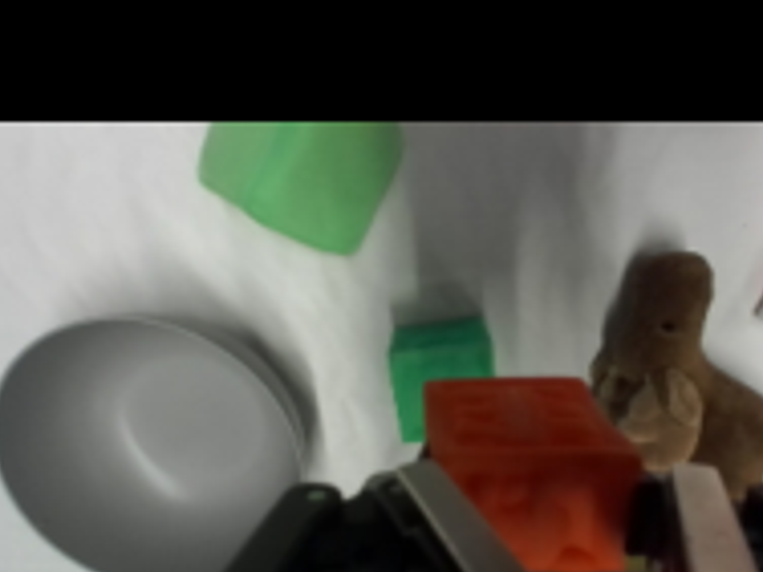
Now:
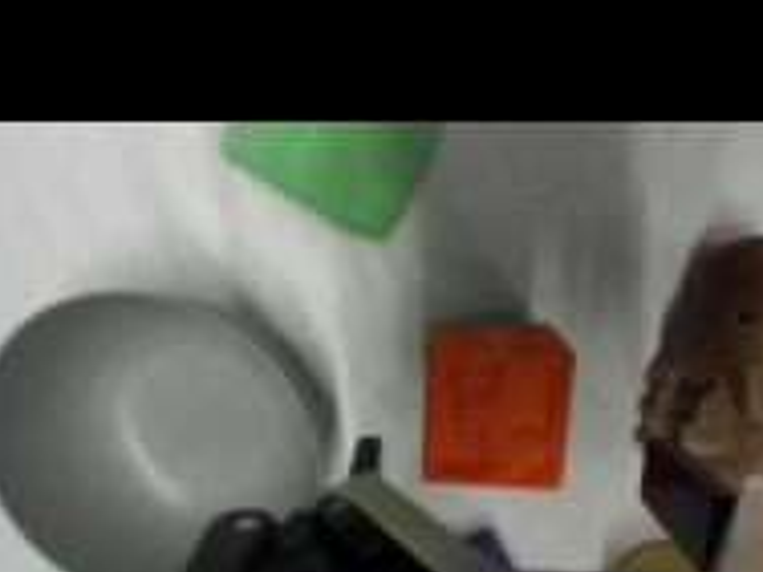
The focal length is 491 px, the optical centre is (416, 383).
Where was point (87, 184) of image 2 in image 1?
[74, 210]
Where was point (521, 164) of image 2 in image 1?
[473, 185]
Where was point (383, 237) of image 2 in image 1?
[350, 253]
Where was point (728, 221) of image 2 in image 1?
[659, 233]
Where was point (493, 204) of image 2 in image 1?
[449, 222]
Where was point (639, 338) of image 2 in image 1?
[584, 338]
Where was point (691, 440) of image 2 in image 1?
[626, 429]
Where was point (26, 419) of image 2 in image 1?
[34, 429]
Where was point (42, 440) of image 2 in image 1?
[50, 446]
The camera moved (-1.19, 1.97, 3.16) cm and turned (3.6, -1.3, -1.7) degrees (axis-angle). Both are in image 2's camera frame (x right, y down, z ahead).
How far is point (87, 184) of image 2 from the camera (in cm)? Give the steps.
In image 1: (74, 210)
Lens distortion: small
Without the rotation = (74, 210) rotated by (-3.6, 1.3, 1.7) degrees = (102, 237)
Disparity in y = 237 - 184 = 53 px
Pixels from centre = 237 - 383 = -146 px
Depth = (focal length * move down - pixels from centre * move ahead) / disparity = (491 * 1.97 - (-146) * 3.16) / 53 = (967.27 - (-461.36)) / 53 = 1428.63 / 53 = 27.0 cm
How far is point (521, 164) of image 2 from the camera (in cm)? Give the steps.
In image 1: (473, 185)
Lens distortion: small
Without the rotation = (473, 185) rotated by (-3.6, 1.3, 1.7) degrees = (488, 221)
Disparity in y = 221 - 164 = 57 px
Pixels from centre = 221 - 383 = -162 px
Depth = (focal length * move down - pixels from centre * move ahead) / disparity = (491 * 1.97 - (-162) * 3.16) / 57 = (967.27 - (-511.92)) / 57 = 1479.19 / 57 = 26.0 cm
